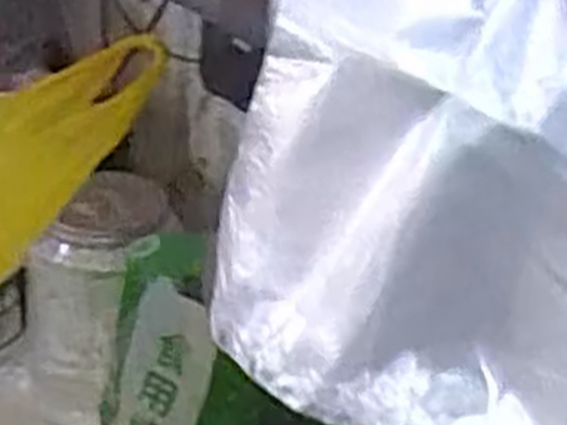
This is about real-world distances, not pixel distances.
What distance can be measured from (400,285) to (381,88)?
0.165 ft

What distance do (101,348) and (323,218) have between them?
0.78 m

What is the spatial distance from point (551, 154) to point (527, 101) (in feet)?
0.04

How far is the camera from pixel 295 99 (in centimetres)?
30.5

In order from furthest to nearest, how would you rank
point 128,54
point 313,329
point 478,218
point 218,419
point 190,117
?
point 190,117, point 218,419, point 128,54, point 313,329, point 478,218

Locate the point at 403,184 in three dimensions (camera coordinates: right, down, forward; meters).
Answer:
(0.030, -0.007, 0.271)

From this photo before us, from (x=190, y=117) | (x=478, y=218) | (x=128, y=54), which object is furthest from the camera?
(x=190, y=117)

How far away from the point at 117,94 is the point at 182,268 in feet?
0.61

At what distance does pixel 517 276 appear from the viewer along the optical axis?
25.4cm

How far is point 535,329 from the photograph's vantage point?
0.836 feet

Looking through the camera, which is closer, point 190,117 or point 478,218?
point 478,218

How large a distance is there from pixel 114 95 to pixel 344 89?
1.738 feet

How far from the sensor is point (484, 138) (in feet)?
0.83

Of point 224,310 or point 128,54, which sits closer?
point 224,310

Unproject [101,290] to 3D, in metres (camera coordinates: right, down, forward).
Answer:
(-0.170, 0.073, 1.013)

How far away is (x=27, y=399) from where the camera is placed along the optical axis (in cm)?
107.2

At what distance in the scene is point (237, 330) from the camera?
30.8 centimetres

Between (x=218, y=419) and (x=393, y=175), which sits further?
(x=218, y=419)

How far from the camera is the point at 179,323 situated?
0.83 m

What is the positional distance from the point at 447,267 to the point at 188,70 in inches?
33.63

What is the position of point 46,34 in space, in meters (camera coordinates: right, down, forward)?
(-0.277, -0.208, 1.249)

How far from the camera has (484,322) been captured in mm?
262

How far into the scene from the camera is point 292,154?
302 mm
